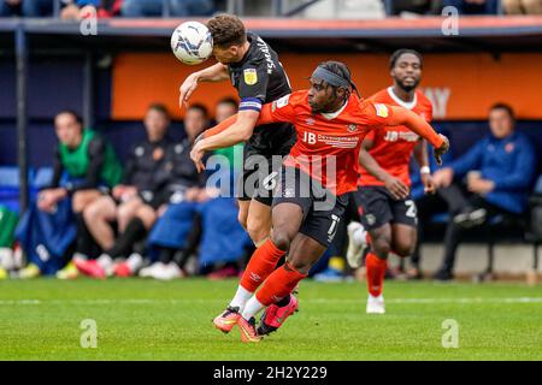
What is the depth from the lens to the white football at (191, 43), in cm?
940.6
